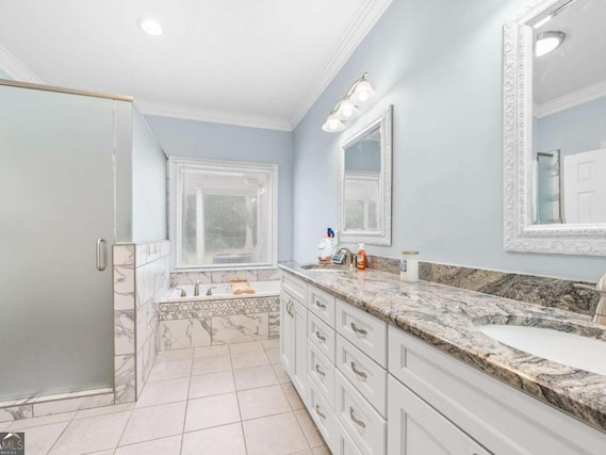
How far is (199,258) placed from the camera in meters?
3.28

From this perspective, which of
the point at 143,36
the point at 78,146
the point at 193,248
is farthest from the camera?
the point at 193,248

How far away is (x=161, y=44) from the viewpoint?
2029mm

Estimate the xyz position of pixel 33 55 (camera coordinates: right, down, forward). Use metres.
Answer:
(-2.22, -1.41, 2.12)

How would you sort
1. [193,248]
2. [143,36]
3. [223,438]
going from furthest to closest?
[193,248]
[143,36]
[223,438]

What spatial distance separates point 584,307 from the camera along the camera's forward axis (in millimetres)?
769

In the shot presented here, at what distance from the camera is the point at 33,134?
1575 mm

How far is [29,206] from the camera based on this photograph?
1570 millimetres

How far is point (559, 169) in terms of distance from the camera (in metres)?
0.85

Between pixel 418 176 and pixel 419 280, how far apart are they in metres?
0.55

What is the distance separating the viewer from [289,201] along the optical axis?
11.7 feet

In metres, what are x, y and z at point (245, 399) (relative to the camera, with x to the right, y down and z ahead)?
(-0.38, 1.12, 1.71)

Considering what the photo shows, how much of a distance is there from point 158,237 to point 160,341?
3.25 feet

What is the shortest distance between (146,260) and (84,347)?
65 cm

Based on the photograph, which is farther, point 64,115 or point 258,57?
point 258,57

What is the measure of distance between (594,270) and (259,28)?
223 cm

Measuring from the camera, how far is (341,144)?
2.17m

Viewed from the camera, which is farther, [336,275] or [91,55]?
[91,55]

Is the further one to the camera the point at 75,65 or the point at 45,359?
the point at 75,65

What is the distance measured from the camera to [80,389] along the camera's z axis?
163cm

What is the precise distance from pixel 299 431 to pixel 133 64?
3.05m

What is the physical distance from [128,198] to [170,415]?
1382 mm

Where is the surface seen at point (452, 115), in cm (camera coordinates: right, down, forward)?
(68, -51, 122)
